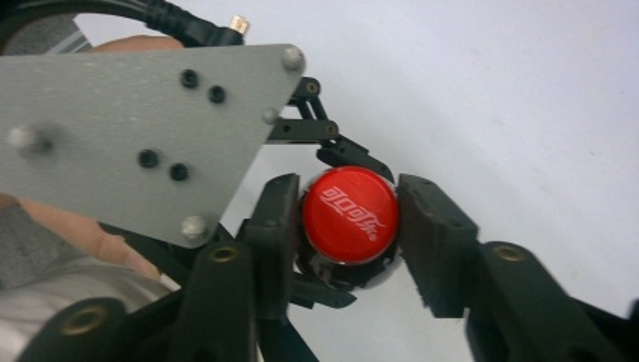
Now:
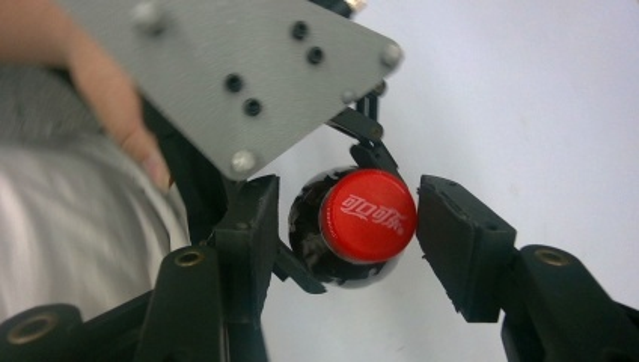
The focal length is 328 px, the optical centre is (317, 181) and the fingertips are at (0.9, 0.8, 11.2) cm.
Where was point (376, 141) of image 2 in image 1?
[335, 137]
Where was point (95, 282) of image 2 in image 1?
out of view
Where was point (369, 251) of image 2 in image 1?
[357, 250]
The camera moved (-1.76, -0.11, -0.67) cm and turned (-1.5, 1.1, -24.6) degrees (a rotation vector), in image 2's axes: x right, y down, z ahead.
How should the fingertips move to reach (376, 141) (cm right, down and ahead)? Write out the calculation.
Same point in image 1: (335, 137)
Lens distortion: small
Corrected for the turn = (335, 137) rotated by (1.5, -1.1, 24.6) degrees = (347, 139)
Disparity in x = 347 - 376 = -29 px
Pixels from centre = 347 - 317 = 30 px
Depth = (focal length · move right - pixels from centre · move ahead) / disparity = (328 · (-1.76) - 30 · (-0.67)) / (-29) = (-577.28 - (-20.1)) / (-29) = -557.18 / (-29) = 19.2 cm
Right of the camera = (x - centre x) · depth / focal length = (376 - 317) · 19.2 / 328 = 3.5 cm
Down from the camera = (y - centre y) · depth / focal length = (141 - 181) · 19.2 / 328 = -2.3 cm
Offset = (right, down, depth) - fingertips = (3.5, -2.3, 19.2) - (0.9, 0.8, 11.2) = (2.6, -3.1, 8.0) cm
Is that point where the fingertips would close? no
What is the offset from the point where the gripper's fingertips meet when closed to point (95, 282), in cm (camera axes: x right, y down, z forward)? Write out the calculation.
Same point in image 1: out of view, so can't triangulate
Depth ≈ 25.9 cm
Right of the camera ≈ -17.7 cm
Down from the camera ≈ 8.1 cm
Offset = (right, down, depth) - fingertips = (-17.7, 8.1, 25.9) - (0.9, 0.8, 11.2) = (-18.6, 7.3, 14.7) cm
Is that point where the fingertips would close? no
